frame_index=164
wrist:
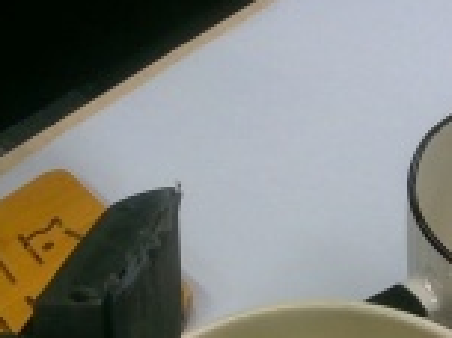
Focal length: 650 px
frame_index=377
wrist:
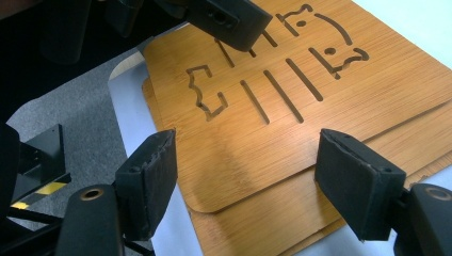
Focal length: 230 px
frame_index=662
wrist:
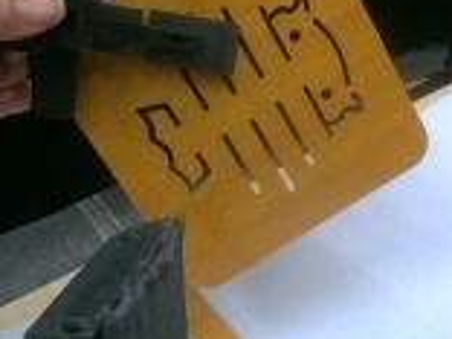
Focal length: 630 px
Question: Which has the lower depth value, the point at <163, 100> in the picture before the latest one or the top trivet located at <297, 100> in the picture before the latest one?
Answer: the top trivet located at <297, 100> in the picture before the latest one

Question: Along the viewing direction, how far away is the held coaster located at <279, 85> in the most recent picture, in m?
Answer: approximately 0.304 m

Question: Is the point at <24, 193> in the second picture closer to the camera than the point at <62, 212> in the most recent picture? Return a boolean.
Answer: true

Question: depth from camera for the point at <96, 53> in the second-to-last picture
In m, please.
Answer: approximately 1.123 m

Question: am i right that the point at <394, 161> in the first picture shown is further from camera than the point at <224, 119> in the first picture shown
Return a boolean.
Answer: false

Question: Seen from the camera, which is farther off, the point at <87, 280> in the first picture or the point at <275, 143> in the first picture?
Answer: the point at <275, 143> in the first picture

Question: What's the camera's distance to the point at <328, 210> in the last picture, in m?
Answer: approximately 0.318 m

